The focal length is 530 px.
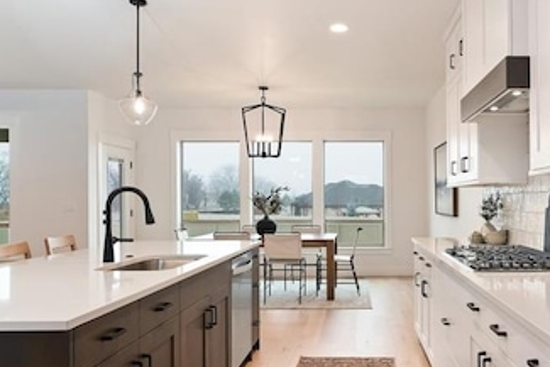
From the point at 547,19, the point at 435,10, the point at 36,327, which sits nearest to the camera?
the point at 36,327

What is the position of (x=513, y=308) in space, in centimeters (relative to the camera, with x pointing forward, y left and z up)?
(139, -67, -35)

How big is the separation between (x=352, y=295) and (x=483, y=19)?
4450mm

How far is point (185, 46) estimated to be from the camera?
5.23 metres

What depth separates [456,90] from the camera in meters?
3.77

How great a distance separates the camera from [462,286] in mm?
2265

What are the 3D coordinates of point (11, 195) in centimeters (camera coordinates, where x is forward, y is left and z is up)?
(770, 339, -17)

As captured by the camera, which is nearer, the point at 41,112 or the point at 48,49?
the point at 48,49

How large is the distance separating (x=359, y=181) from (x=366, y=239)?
925 millimetres

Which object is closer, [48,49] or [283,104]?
[48,49]

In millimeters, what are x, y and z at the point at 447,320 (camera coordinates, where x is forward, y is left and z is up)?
(2699, -920, -730)

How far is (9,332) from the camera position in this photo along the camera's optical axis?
1.58 meters

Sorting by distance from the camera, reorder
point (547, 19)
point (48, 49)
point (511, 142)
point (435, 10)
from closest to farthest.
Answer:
point (547, 19) < point (511, 142) < point (435, 10) < point (48, 49)

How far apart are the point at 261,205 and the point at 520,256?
499cm

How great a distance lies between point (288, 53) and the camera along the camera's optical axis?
529cm

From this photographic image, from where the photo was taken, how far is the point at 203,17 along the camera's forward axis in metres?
4.41

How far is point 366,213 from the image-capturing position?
27.5ft

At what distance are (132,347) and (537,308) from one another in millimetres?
1365

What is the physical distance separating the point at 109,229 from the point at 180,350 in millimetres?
859

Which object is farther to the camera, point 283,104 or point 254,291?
point 283,104

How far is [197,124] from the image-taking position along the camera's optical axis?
8.65 meters

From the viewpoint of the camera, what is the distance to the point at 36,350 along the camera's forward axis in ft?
5.15

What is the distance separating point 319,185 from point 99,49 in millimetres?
3916
